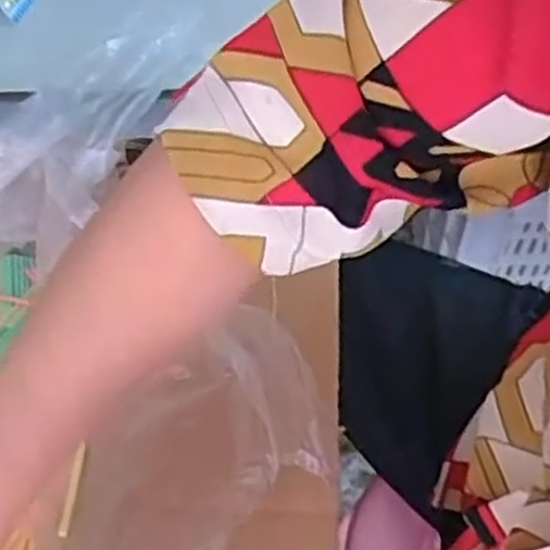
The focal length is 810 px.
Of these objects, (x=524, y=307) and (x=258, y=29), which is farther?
(x=524, y=307)

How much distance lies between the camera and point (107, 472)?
1.223ft

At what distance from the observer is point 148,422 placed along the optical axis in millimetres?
386

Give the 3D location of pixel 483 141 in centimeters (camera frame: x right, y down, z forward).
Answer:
(6.9, -4.4, 27.3)

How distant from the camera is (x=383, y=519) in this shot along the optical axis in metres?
0.612

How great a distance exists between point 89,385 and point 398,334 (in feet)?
1.031

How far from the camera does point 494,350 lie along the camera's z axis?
0.591m

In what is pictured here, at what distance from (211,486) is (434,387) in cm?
26.9

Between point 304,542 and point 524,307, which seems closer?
point 304,542

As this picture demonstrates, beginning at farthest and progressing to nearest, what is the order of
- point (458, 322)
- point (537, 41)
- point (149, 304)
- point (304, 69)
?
point (458, 322)
point (149, 304)
point (304, 69)
point (537, 41)

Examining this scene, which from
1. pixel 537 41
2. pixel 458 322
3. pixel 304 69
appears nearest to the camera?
pixel 537 41

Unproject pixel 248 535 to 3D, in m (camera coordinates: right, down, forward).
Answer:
(-0.012, 0.117, 0.358)

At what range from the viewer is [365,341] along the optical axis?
57.0cm

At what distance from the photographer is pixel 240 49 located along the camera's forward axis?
28.7cm

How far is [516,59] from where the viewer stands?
0.785 ft

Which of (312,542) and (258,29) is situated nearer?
(258,29)

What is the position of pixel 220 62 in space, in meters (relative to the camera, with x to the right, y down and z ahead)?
(-0.020, -0.077, 0.296)

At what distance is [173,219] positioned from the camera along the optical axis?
29.0 cm

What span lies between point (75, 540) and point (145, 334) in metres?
0.115

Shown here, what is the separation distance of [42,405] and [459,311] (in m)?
0.353

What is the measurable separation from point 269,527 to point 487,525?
0.307 ft

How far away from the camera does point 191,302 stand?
0.998ft

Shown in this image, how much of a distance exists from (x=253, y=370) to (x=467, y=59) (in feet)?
0.639
